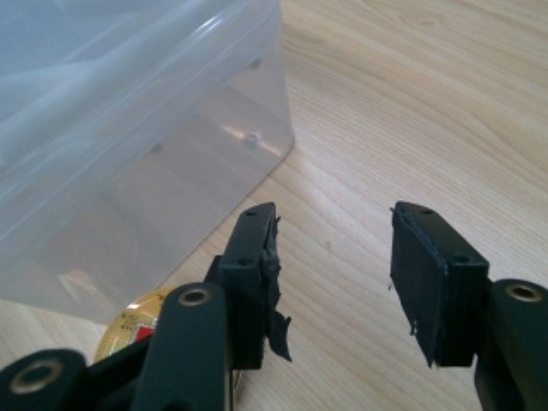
Q: The point at column 495, row 100 or the point at column 526, row 187: which one is farther away from the camera?
(1) the point at column 495, row 100 (2) the point at column 526, row 187
A: 1
Q: Looking from the camera, how much further away is the point at column 127, row 250 than the point at column 120, row 103?
(1) 0.028 m (2) 0.104 m (3) 0.014 m (4) 0.054 m
A: 4
Q: how far away is the point at column 389, row 208 from the camera in this shot
(1) 0.308 m (2) 0.626 m (3) 0.216 m (4) 0.439 m
A: 3
